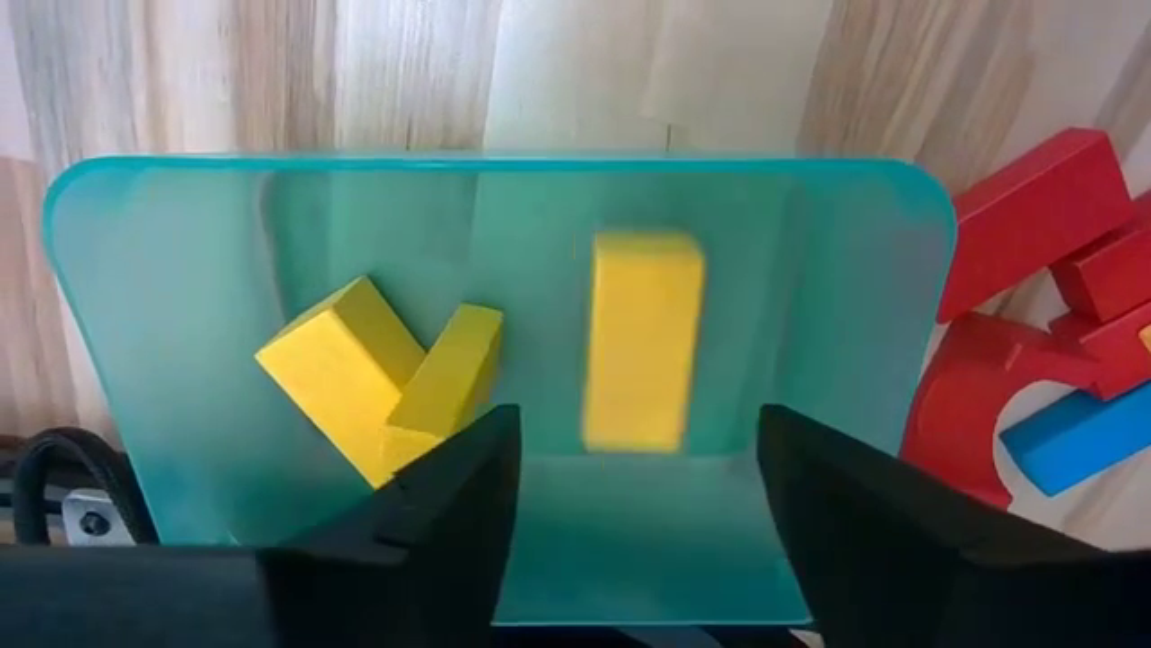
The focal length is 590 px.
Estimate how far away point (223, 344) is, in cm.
20.0
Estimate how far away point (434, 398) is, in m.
0.141
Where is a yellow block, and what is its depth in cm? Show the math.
Position in the image: (650, 263)
Edges: (590, 338), (694, 345)
Size in the image = sqrt((694 - 590)**2 + (345 - 338)**2) = 104 px
Physical size ~ 2.8 cm
Depth = focal length * physical size / size in the image = 590 * 2.8 / 104 = 15.9 cm
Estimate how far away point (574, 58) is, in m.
0.162
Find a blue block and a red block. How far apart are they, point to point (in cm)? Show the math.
Blue block: at (1085, 432), depth ~ 19.7 cm
Red block: at (1052, 200), depth ~ 16.6 cm
Difference across the image ~ 8.1 cm
Depth difference = 19.7 - 16.6 = 3.1 cm
Total distance = sqrt(difference across the image**2 + depth difference**2) = sqrt(8.1**2 + 3.1**2) = 8.7 cm
